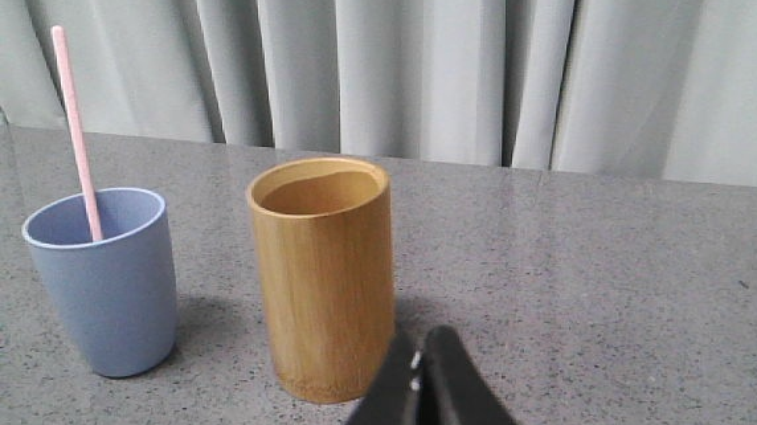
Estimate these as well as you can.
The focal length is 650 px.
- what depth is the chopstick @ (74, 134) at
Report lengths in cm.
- 41.5 cm
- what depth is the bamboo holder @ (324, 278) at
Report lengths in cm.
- 35.0 cm
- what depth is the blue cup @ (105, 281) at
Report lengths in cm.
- 37.2 cm
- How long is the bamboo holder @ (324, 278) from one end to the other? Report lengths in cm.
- 14.9 cm
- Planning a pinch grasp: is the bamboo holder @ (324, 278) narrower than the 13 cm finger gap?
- yep
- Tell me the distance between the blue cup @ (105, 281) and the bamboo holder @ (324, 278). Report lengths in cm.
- 12.9 cm
